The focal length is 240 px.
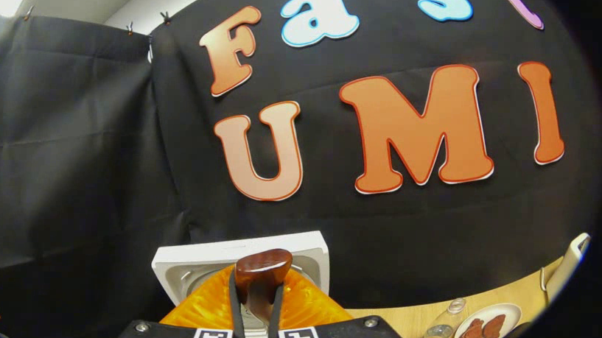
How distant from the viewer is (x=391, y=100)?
532 millimetres

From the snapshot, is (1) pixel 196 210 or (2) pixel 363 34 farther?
(1) pixel 196 210

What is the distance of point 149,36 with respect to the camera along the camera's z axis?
85.2 cm

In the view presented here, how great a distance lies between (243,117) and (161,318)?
90.7 cm

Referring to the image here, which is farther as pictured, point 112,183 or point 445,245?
point 112,183

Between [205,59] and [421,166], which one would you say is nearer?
[421,166]

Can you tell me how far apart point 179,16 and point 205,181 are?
0.883m

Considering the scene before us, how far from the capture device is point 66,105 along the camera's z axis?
0.473m

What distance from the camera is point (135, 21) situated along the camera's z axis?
0.846m

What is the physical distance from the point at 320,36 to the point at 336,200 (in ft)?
1.696

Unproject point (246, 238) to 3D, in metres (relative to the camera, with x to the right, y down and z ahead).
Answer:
(-0.182, 0.278, 0.786)

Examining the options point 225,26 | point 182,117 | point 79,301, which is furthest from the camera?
point 182,117

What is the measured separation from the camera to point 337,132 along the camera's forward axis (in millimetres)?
598

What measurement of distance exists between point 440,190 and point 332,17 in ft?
1.962

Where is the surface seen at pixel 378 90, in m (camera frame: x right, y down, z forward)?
(0.199, -0.212, 0.540)

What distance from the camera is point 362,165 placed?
585 millimetres

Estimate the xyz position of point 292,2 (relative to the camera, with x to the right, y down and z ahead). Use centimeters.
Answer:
(0.9, -59.9, 58.7)

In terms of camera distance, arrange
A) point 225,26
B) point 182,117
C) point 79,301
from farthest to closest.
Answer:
point 182,117
point 225,26
point 79,301

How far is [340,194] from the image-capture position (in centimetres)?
61.8

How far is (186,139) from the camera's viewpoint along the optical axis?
0.832m

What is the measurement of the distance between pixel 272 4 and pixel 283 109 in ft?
1.419

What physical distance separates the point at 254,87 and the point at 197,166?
0.404 m

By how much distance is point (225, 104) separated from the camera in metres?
0.733
